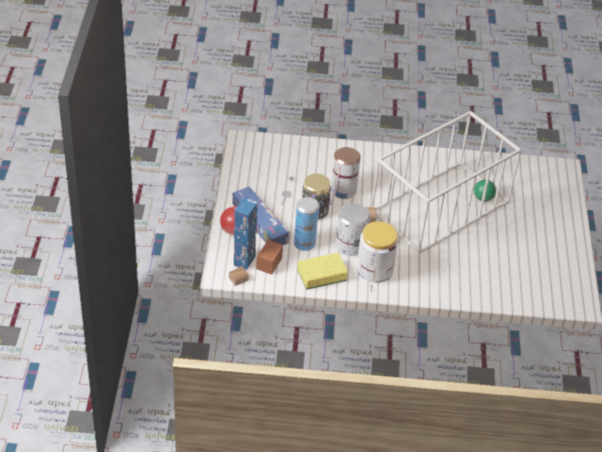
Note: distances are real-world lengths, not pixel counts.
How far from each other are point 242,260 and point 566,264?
2.547 ft

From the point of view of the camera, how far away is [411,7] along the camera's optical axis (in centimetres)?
485.6

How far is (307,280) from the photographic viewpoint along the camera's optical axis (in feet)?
9.288

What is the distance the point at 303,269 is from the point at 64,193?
55.47 inches

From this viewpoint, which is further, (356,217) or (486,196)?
(486,196)

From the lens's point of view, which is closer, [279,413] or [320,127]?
[279,413]

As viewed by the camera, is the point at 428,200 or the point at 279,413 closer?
the point at 279,413

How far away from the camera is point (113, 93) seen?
2981mm

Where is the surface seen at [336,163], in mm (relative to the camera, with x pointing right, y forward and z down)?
(86, 3003, -152)

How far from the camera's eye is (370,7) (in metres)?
4.841

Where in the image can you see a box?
[264,218]

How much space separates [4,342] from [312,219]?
1178mm

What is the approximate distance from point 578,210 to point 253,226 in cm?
84.8

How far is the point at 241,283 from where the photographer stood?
2856 mm

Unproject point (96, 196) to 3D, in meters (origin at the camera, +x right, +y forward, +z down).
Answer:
(-0.474, 2.870, -0.069)

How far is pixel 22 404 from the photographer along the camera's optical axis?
3.415 meters

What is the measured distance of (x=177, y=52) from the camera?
4572 millimetres

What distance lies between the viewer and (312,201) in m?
2.870

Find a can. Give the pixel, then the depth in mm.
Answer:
(345, 172), 3006 mm
